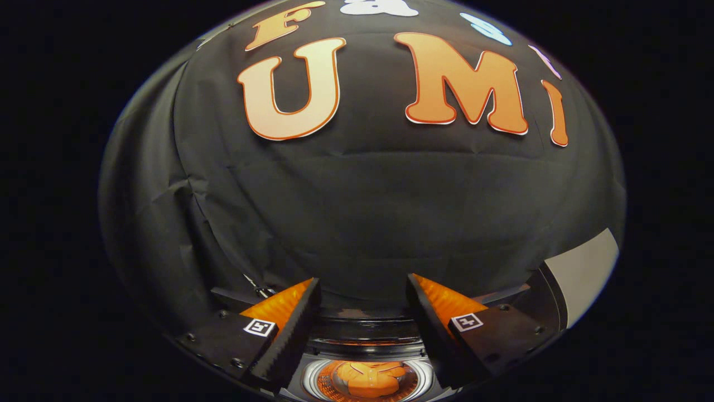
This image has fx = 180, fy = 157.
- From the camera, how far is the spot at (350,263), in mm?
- Roughly 647 mm.
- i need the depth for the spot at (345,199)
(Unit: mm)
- Estimated at 508 mm.
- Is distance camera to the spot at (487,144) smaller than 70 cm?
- yes
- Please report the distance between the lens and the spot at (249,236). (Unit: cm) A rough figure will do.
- 62 cm, roughly.
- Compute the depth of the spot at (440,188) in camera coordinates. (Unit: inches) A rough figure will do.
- It's about 18 in away.
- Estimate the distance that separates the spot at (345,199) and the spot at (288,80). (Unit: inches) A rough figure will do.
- About 17 in, straight-line.
